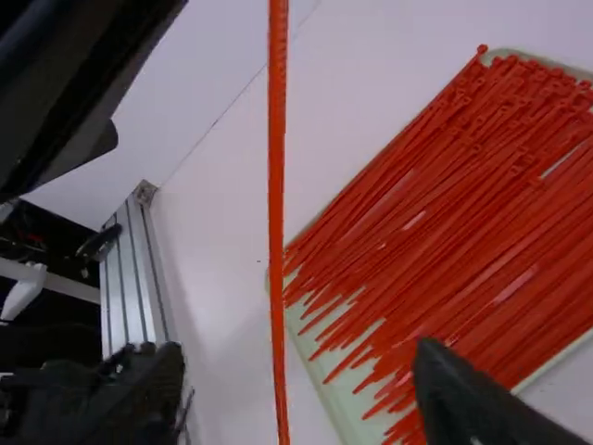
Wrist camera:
| far object point (x=342, y=419) vs point (x=258, y=256) | point (x=258, y=256) |
| point (x=136, y=338) distance from lens | 0.515 m |
| point (x=453, y=240) depth estimate | 0.331 m |
| camera-to-point (x=142, y=359) distance | 0.465 m |
| true distance point (x=453, y=240) to point (x=142, y=359) | 0.400 m |
| line length point (x=136, y=338) to point (x=358, y=362) | 0.337 m |
| d_depth(point (x=359, y=199), point (x=358, y=362)) | 0.077 m |
